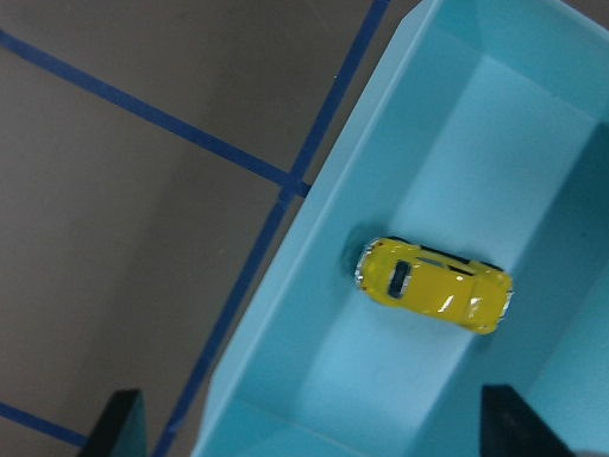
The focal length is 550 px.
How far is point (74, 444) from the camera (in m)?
0.415
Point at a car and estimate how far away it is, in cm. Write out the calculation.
Pixel: (429, 282)
Endpoints: (359, 260), (508, 306)
Span in pixels = sqrt((508 - 359)^2 + (306 - 260)^2) = 156 px
Actual span: about 11.0 cm
Distance = focal length * actual span / span in pixels = 550 * 11.0 / 156 = 38.8 cm
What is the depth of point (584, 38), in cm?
29.9
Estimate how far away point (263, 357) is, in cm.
40.4
